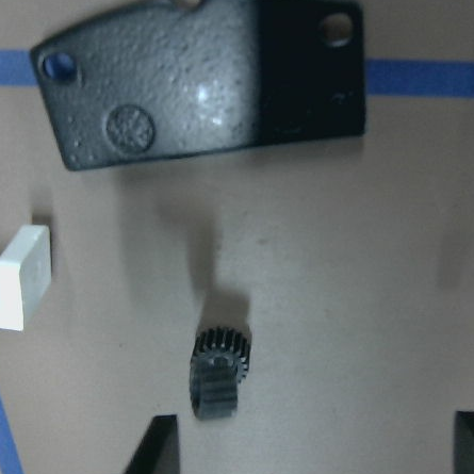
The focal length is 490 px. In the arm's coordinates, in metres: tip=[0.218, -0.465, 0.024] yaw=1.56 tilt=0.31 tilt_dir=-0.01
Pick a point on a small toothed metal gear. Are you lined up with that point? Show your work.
Small toothed metal gear: at (219, 361)
Where the gripper would land: (307, 362)
Error right in the picture ~ -0.032 m
Error up in the picture ~ 0.009 m
Picture right, in the arm's axes = (cos(yaw), sin(yaw)) = (cos(1.56), sin(1.56)) = (0.011, 1.000)
Picture up, in the arm's axes = (-sin(yaw), cos(yaw)) = (-1.000, 0.011)
Move = error right * picture right + error up * picture up = -0.032 * (0.011, 1.000) + 0.009 * (-1.000, 0.011) = (-0.009, -0.032) m
Target = tip + move = (0.218, -0.465) + (-0.009, -0.032) = (0.209, -0.497) m
Length of the move = sqrt((-0.009)**2 + (-0.032)**2) = 0.033 m
Lined up (within 0.02 m)? 0.033 >= 0.02, so no
